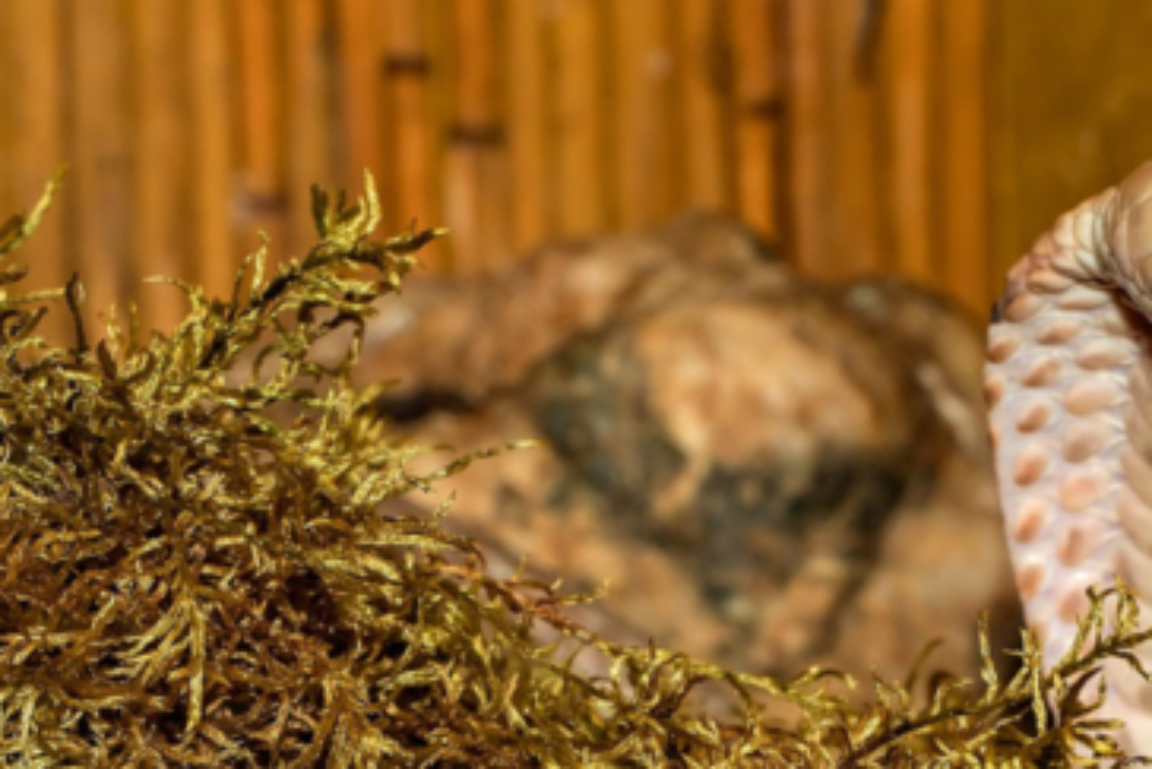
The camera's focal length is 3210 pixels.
What is the distance between the camera and the rock @ (716, 444)? Report lengths in cm. Tell me briefly. -> Somewhere near 47.8 cm.
What distance separates the spot at (1096, 115) from the camera? Report lengths in cm. Tell me briefly. -> 51.5 cm.
Checking: how far is the spot at (166, 150) from my camera right now? Report lengths in cm. Tell me briefly. -> 52.3 cm or so.
Is the gap between the camera and the spot at (273, 204) smaller than 40 cm? Return a boolean. -> False
So how far away from us is the spot at (792, 74) in this picture? Report lengths in cm. Tell me briefly. -> The camera is 56.3 cm from the spot at (792, 74).
